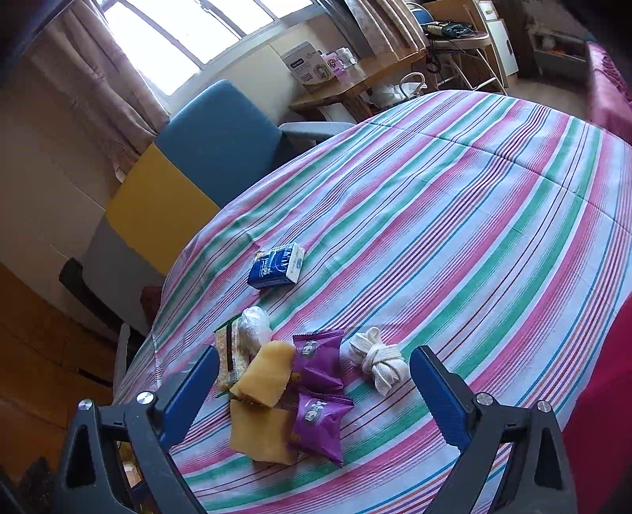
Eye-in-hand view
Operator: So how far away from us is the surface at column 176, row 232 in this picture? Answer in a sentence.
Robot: The surface at column 176, row 232 lies at roughly 84.3cm from the camera.
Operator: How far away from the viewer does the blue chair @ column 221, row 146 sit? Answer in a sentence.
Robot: In this image, the depth of the blue chair @ column 221, row 146 is roughly 76.7cm.
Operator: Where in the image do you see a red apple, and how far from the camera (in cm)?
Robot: I'd need a view that shows the red apple, and this one doesn't.
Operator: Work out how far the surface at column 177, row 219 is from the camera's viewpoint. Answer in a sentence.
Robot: The estimated depth of the surface at column 177, row 219 from the camera is 82.4cm.
